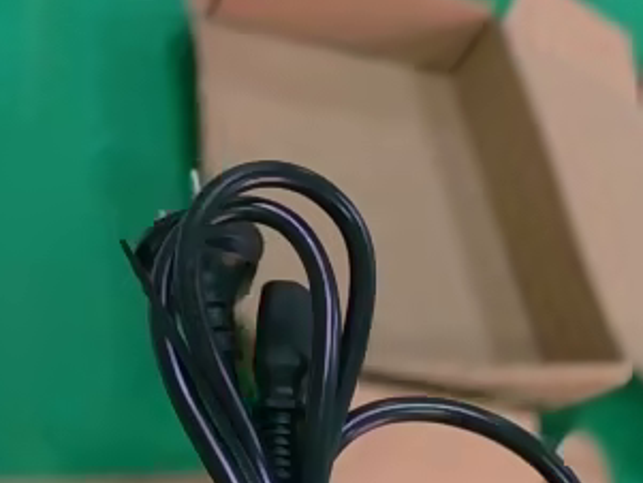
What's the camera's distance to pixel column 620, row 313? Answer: Approx. 46.0 cm.
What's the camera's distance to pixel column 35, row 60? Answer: Approx. 43.0 cm.
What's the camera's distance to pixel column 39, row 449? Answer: Approx. 33.3 cm.
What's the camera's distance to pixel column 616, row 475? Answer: Approx. 46.2 cm.
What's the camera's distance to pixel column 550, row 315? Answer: Approx. 47.9 cm.
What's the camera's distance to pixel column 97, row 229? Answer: Approx. 39.7 cm.
